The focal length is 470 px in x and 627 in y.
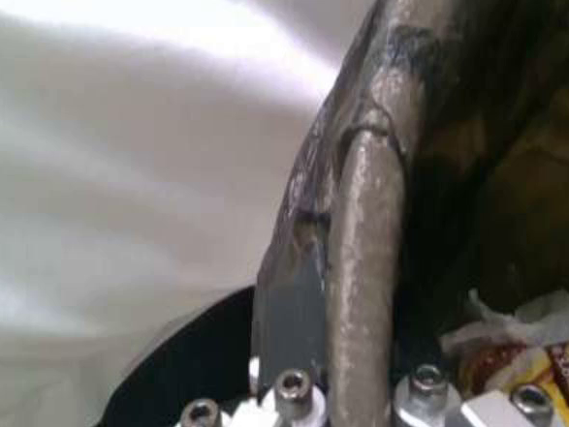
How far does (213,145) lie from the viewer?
21.1 cm

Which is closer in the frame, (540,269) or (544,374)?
(544,374)

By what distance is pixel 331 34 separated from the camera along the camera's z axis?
0.21 metres

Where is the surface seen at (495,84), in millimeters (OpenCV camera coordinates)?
(75, -34, 168)

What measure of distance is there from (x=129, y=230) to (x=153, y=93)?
5.0 centimetres

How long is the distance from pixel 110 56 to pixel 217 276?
3.71 inches

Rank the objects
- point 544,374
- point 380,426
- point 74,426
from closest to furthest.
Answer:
1. point 380,426
2. point 544,374
3. point 74,426

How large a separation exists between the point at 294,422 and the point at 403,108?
55 millimetres

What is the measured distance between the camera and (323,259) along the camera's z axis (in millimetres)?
118

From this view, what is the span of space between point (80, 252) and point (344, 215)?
15.1 cm

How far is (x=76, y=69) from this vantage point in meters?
0.18

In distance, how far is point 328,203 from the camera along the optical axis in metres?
0.12

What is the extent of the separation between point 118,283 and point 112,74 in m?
0.08

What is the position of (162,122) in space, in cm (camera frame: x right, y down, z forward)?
(-5.1, -2.8, 20.0)

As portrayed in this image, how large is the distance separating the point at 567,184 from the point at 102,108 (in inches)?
7.71

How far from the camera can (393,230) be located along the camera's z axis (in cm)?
10.1

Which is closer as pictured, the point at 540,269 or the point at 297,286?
the point at 297,286

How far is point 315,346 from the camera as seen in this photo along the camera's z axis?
108 millimetres

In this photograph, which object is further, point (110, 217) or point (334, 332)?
point (110, 217)

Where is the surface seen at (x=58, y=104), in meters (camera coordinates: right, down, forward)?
(-0.087, -0.031, 0.185)

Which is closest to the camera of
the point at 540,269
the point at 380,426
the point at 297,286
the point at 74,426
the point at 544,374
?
the point at 380,426

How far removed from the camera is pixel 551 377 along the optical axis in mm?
169

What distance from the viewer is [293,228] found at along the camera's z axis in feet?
0.43
